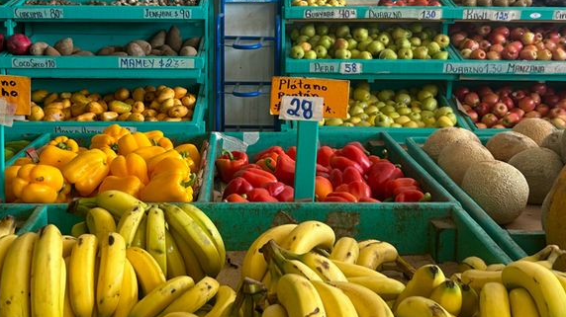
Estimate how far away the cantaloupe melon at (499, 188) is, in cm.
229.9
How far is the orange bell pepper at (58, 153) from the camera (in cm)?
262.5
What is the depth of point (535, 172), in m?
2.490
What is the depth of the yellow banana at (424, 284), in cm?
141.2
